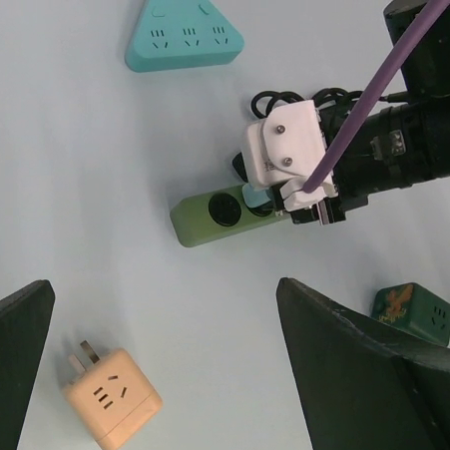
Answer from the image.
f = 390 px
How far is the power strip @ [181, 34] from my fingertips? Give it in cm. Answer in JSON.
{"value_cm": 40.3}
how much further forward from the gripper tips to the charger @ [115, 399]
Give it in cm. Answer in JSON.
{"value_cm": 1.5}
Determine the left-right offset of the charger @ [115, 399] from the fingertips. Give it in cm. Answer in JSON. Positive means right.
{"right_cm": -3.9}
